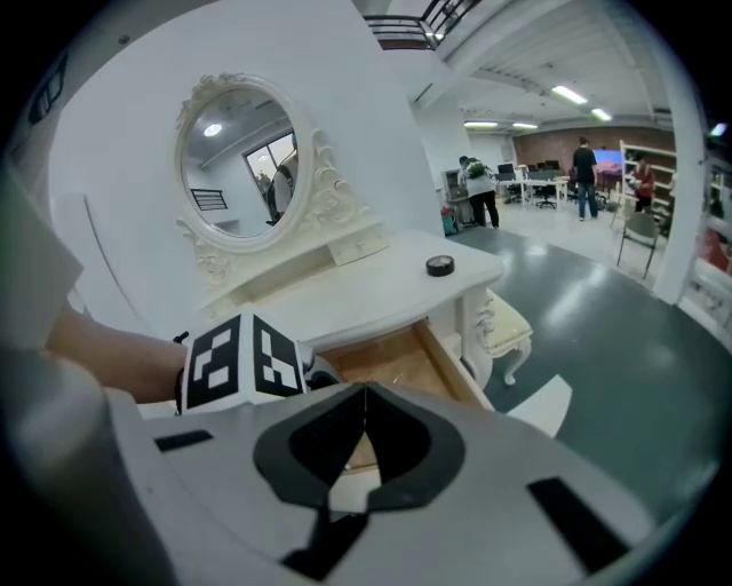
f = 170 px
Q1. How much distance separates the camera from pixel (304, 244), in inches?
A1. Close to 21.8 in.

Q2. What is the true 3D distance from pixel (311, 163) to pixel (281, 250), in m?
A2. Around 0.305 m, point to point.

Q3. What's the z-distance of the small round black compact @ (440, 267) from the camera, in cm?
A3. It's 26.6 cm away.

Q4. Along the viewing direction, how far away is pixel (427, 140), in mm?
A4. Pixel (427, 140) sits about 2516 mm away.

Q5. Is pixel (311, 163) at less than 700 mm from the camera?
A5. yes

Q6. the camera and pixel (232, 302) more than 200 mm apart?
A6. yes

